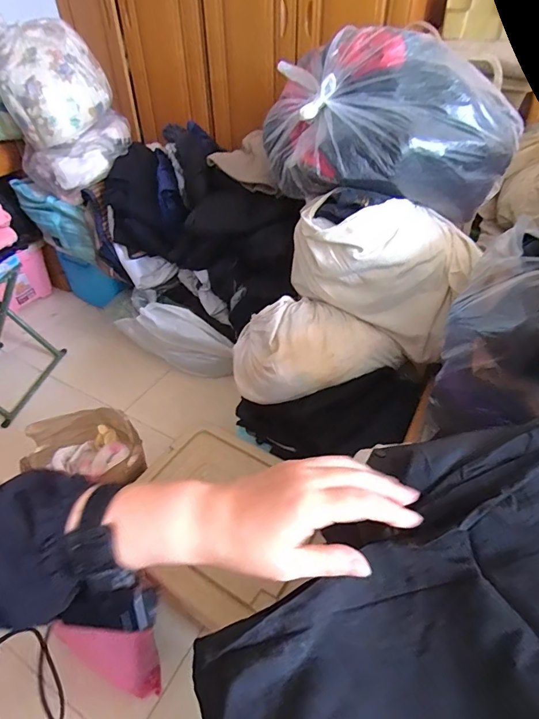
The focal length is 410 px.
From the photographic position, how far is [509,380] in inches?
23.18

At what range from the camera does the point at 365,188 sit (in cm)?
84.4

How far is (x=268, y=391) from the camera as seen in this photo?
2.762ft

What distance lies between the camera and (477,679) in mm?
272

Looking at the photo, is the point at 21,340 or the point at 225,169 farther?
the point at 21,340

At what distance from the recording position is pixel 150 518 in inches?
12.29

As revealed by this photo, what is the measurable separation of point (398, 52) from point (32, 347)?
1.60 m

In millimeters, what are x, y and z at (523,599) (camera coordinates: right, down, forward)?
(178, 168, 289)

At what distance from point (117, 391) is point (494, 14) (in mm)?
1739

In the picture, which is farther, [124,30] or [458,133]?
[124,30]

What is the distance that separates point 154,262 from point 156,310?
214 mm

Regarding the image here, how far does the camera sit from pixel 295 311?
33.83 inches

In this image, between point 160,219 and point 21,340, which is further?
point 21,340

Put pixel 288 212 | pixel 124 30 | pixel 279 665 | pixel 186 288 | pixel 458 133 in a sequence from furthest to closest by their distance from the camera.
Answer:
pixel 124 30, pixel 186 288, pixel 288 212, pixel 458 133, pixel 279 665

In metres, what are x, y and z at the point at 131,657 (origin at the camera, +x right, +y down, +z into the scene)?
(-0.250, 0.537, 0.744)

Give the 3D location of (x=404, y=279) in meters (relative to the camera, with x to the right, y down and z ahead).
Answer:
(0.266, -0.157, 0.813)

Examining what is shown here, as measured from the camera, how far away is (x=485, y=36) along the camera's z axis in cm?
132.5

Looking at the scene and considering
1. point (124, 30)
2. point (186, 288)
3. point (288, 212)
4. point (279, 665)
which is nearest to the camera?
point (279, 665)

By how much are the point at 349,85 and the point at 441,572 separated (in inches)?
33.73

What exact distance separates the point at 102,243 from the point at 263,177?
62.0cm

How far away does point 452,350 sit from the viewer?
66.4 centimetres

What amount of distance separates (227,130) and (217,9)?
41.3cm

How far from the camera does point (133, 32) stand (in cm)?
170.4
